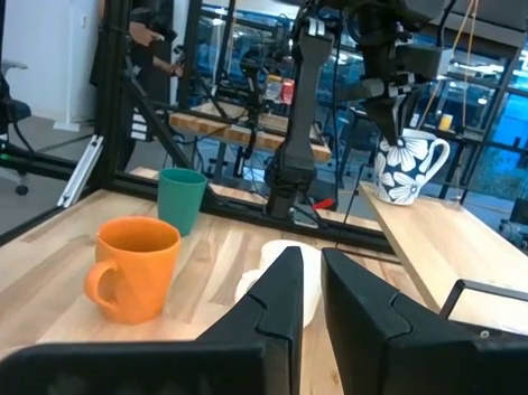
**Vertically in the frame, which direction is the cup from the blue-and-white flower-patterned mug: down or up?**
down

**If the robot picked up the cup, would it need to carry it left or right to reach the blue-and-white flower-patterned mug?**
right

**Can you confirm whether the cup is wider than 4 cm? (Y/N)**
Y

